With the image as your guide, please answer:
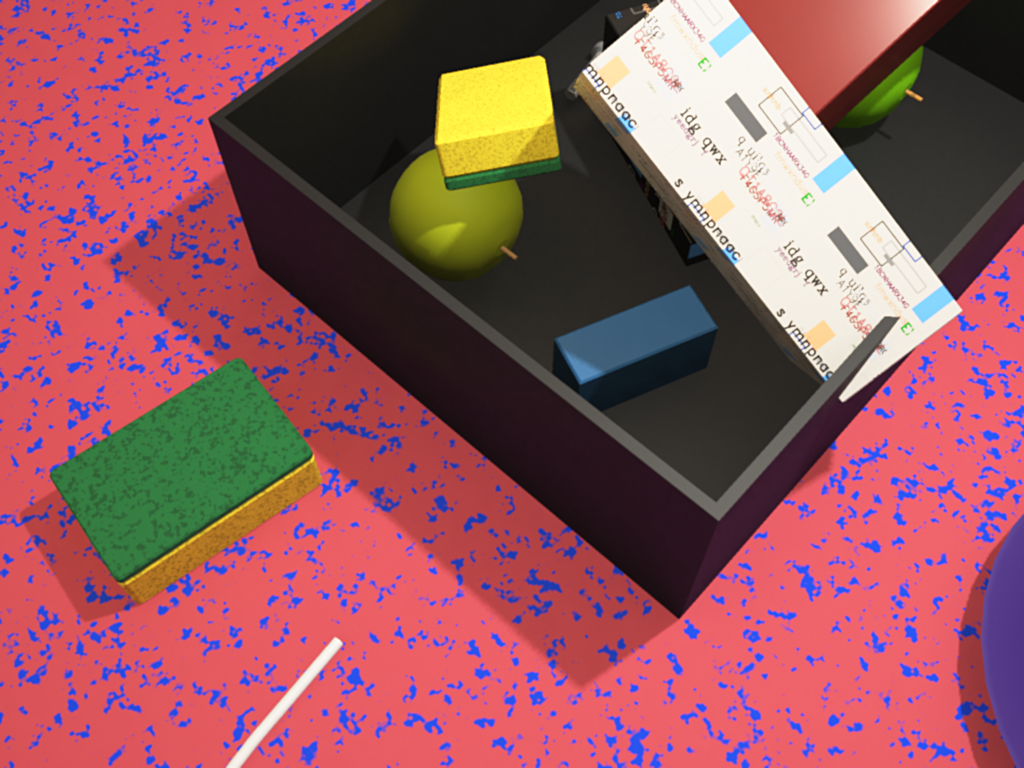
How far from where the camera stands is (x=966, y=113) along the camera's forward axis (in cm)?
68.4

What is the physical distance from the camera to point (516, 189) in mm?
591

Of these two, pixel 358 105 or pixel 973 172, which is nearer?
pixel 358 105

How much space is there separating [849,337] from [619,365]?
11.7 centimetres

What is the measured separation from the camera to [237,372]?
559 millimetres

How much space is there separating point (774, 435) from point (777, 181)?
0.524 ft

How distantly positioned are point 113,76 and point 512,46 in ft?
0.821

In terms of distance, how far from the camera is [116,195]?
25.96 inches

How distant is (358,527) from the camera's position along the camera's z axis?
1.825ft

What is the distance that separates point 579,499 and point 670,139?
167mm

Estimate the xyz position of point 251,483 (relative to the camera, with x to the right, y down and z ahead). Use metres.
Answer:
(-0.122, 0.047, 0.529)

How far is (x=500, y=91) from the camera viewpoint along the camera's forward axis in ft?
1.844

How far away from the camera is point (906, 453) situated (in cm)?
57.5

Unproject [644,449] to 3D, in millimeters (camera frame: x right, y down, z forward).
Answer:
(52, 26, 443)

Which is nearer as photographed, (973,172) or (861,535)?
(861,535)

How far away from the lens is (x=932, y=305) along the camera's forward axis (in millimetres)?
472

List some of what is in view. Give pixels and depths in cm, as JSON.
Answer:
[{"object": "block", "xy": [636, 349], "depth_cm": 55.5}]

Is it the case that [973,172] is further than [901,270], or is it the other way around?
[973,172]
